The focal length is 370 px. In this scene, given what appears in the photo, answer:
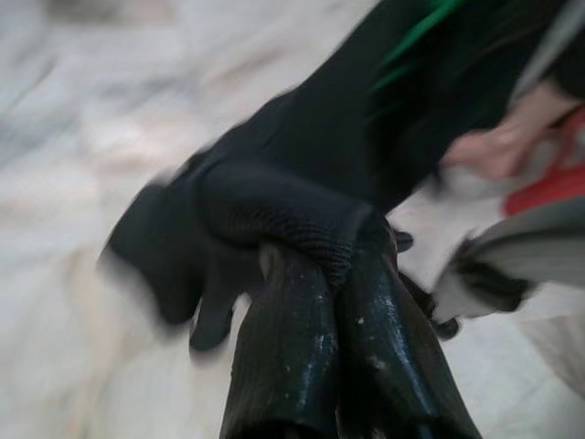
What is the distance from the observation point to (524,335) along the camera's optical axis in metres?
0.820

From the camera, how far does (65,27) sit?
0.885 metres

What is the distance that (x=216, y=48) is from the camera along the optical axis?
0.909m

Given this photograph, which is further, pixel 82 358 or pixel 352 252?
pixel 82 358

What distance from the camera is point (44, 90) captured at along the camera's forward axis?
834 millimetres

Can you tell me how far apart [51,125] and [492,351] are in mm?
1103

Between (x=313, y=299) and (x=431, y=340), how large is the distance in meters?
0.022

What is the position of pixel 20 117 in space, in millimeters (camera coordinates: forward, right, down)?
(813, -604, -235)

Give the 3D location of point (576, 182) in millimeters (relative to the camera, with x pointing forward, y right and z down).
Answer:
(773, 612, -85)

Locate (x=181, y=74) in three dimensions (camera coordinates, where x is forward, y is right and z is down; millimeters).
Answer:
(878, -263, -356)

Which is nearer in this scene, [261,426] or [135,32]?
[261,426]

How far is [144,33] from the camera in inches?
35.49

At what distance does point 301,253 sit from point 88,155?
87.3 centimetres

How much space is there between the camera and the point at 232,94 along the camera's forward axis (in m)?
0.877

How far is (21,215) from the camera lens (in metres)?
0.767

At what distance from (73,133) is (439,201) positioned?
2.802 feet

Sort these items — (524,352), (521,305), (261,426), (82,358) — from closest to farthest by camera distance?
(261,426)
(521,305)
(82,358)
(524,352)

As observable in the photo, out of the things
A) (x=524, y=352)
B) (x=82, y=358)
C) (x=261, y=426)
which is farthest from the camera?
(x=524, y=352)

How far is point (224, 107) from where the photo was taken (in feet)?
2.840

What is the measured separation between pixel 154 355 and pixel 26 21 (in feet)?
2.793

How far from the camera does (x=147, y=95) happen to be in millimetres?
854

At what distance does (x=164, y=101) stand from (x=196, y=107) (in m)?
0.073
